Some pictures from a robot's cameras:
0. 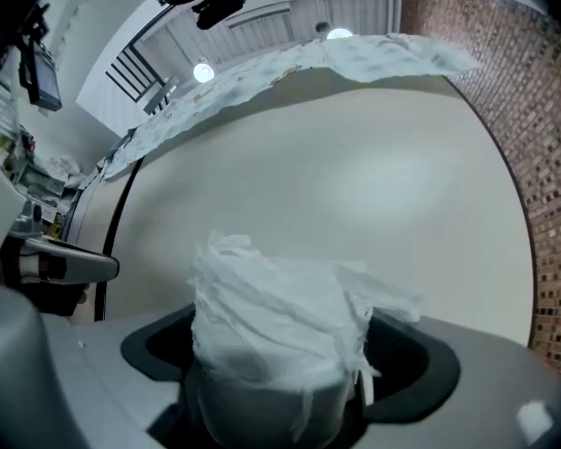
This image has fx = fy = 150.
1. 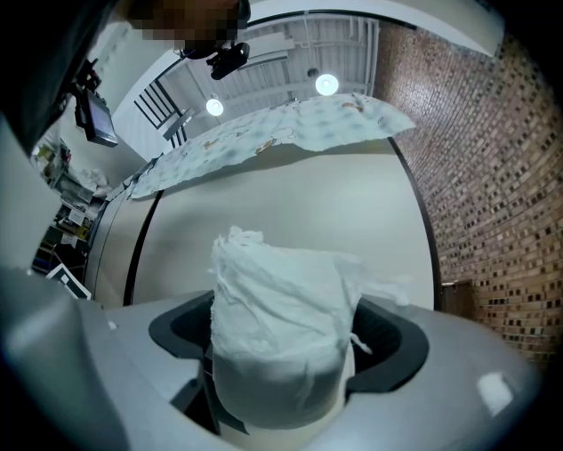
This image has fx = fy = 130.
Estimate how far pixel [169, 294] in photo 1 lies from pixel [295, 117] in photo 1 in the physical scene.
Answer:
Around 607 millimeters.
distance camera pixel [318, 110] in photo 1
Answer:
Around 371 millimeters.
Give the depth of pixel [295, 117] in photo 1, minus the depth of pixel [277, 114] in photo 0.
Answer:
121 millimeters.
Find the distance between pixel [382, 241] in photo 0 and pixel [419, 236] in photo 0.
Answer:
Around 35 millimeters.
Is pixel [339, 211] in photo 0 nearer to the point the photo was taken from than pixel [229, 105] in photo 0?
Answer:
Yes.
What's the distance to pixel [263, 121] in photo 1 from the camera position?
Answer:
Around 431 millimeters.
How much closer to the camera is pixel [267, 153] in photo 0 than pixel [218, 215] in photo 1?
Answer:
106 millimeters.
